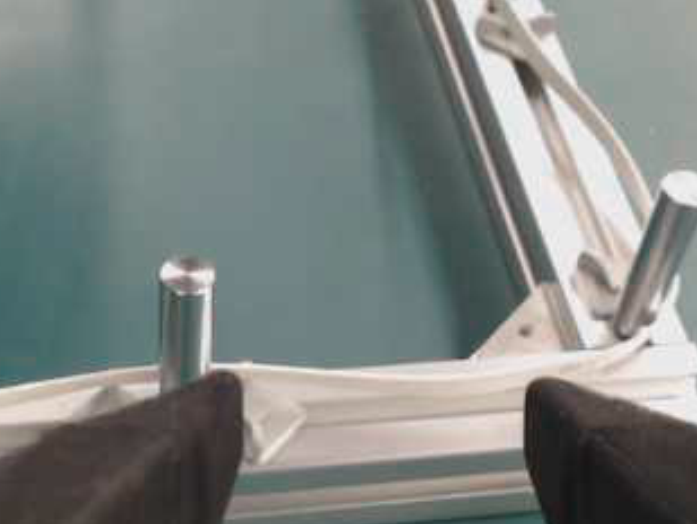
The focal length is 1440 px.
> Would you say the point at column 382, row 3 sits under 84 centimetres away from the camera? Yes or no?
yes
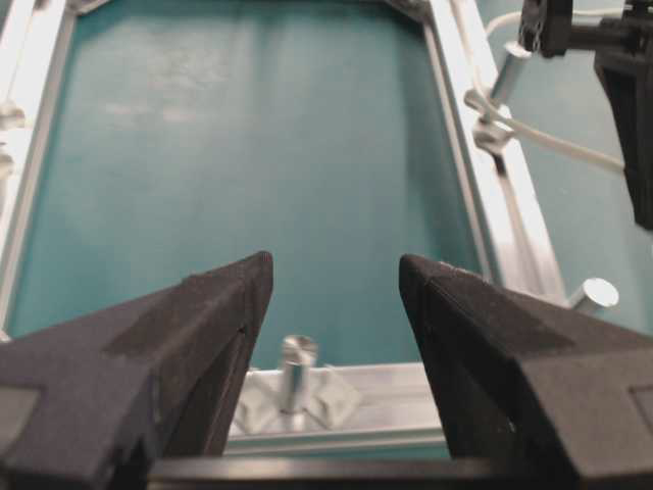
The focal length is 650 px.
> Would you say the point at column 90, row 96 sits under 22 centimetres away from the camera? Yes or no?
no
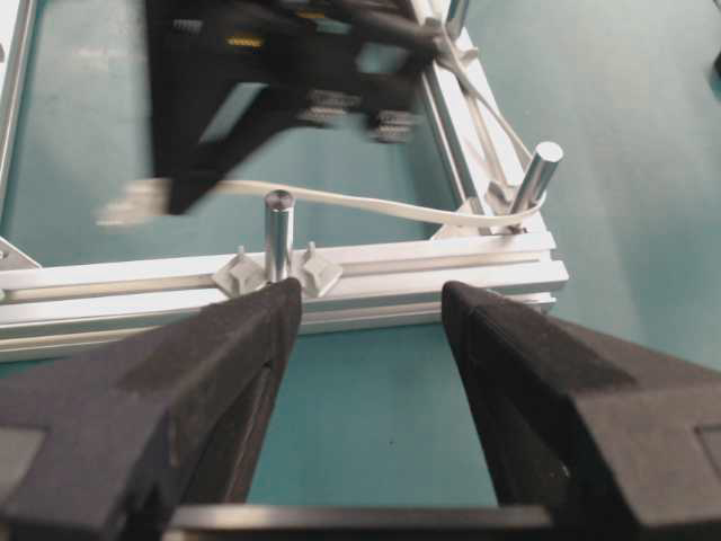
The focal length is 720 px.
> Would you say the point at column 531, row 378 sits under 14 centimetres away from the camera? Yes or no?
yes
